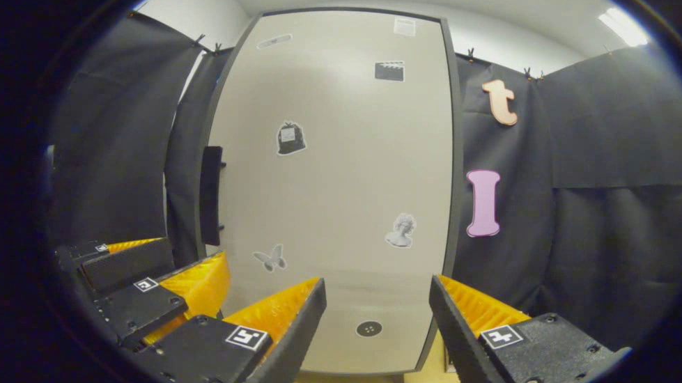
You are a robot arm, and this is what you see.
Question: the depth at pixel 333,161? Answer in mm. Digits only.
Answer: 270

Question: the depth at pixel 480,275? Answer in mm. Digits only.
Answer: 673

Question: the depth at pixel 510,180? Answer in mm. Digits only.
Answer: 681

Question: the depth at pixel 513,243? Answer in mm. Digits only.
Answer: 653

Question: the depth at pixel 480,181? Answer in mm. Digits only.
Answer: 710

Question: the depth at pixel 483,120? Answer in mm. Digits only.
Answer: 731

